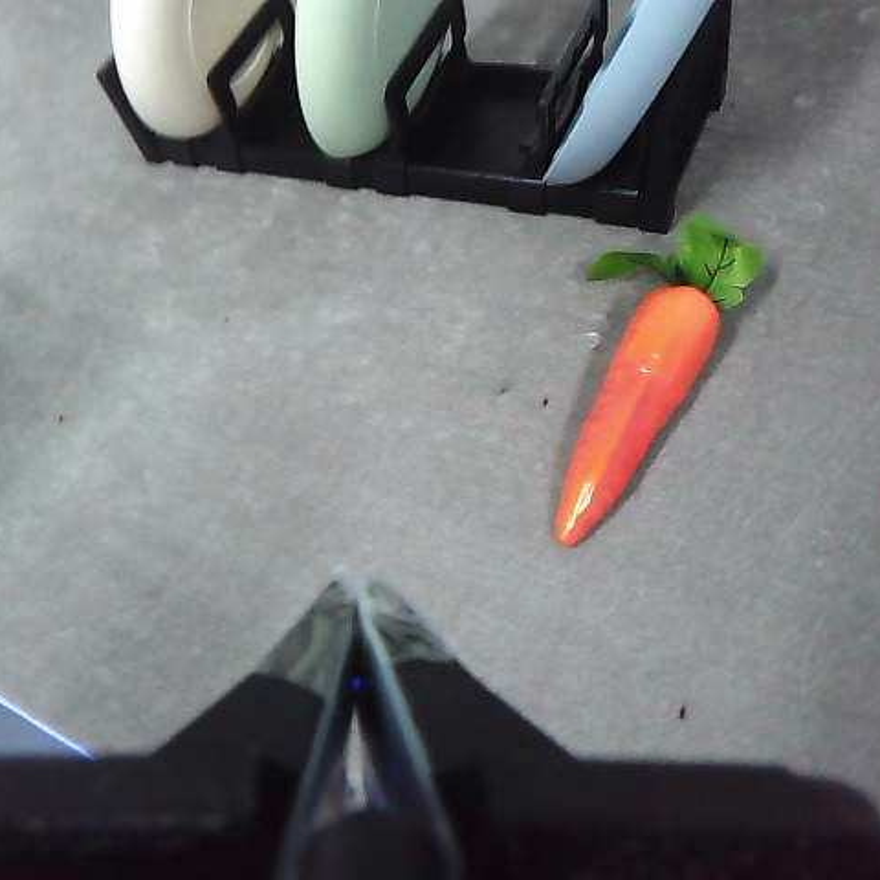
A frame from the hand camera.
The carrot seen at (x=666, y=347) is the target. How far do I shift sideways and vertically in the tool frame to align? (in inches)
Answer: 5.7 in right, 1.1 in down
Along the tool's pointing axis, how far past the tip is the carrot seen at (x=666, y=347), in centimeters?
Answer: around 26.3 cm
